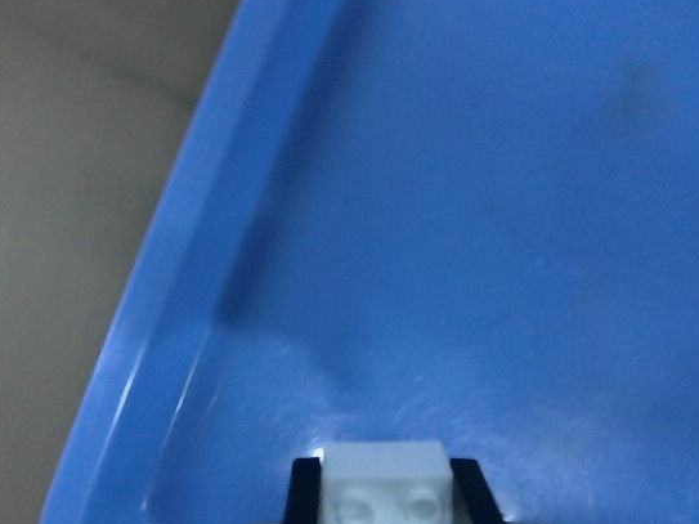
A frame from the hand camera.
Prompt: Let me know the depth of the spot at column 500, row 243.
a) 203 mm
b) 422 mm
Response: a

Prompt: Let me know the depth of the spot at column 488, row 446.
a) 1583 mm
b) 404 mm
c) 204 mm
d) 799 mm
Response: c

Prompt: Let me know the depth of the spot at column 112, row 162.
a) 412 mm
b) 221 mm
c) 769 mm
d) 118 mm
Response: b

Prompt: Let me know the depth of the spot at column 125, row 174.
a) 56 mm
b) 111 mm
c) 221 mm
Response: c

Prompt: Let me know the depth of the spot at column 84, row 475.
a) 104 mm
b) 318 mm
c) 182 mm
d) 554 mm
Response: c

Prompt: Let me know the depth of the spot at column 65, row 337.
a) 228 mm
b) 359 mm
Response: a

